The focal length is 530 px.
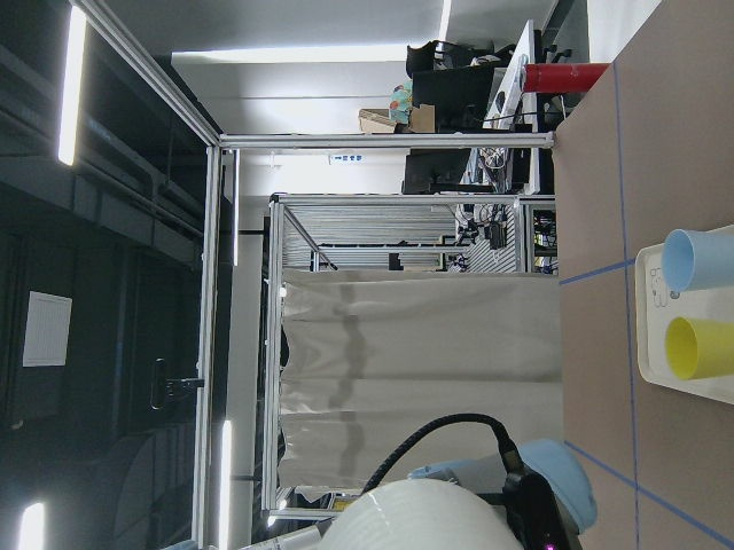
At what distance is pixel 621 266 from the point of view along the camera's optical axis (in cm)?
100.2

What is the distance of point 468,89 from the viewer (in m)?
2.148

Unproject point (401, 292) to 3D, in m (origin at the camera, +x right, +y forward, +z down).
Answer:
(0.123, 1.949, 0.072)

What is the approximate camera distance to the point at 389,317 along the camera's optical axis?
6.386 ft

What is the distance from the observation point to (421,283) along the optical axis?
1.949 metres

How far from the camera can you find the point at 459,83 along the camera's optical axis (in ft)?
6.961

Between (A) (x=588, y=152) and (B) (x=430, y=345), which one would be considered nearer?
(A) (x=588, y=152)

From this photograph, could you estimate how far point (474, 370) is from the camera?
6.276 feet

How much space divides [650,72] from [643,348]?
464 mm

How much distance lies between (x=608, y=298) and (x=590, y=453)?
35.4 centimetres

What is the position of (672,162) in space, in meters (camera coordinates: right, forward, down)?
(0.469, 0.815, -0.172)

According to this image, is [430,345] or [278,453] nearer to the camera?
[430,345]

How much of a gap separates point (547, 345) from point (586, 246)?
2.658ft

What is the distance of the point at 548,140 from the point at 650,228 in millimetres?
578

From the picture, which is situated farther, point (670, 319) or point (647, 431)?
point (647, 431)

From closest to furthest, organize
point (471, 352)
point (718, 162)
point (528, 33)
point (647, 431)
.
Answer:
1. point (718, 162)
2. point (647, 431)
3. point (471, 352)
4. point (528, 33)

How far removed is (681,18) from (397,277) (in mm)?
1300

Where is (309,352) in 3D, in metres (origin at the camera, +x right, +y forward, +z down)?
(-0.221, 1.973, 0.294)

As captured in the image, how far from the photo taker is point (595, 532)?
3.675ft

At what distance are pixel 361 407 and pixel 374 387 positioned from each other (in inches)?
3.33

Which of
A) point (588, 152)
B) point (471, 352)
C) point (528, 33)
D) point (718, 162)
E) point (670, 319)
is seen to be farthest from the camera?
point (528, 33)

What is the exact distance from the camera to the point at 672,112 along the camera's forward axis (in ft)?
2.675

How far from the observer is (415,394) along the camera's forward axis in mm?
1904
